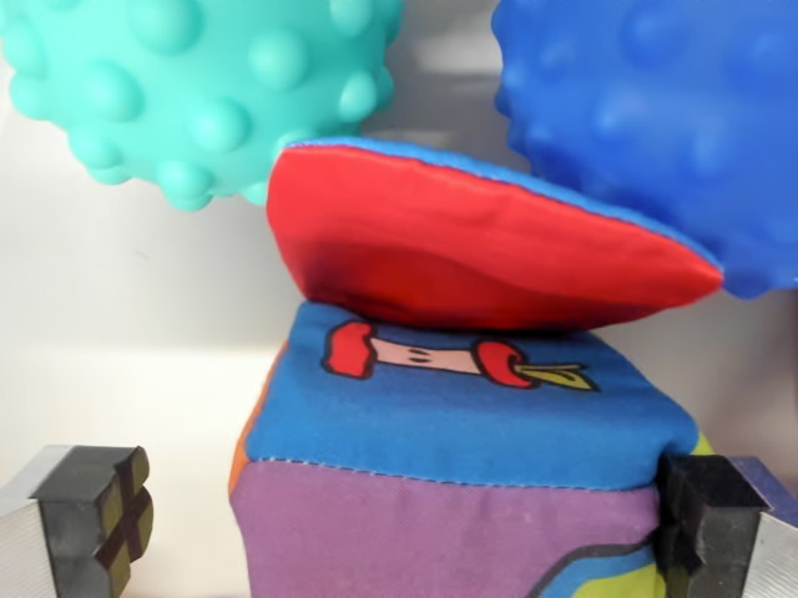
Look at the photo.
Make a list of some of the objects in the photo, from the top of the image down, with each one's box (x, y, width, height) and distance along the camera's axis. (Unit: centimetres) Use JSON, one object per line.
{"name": "turquoise bumpy ball", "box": [0, 0, 401, 211], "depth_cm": 9.2}
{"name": "blue bumpy ball", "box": [494, 0, 304, 297], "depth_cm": 7.9}

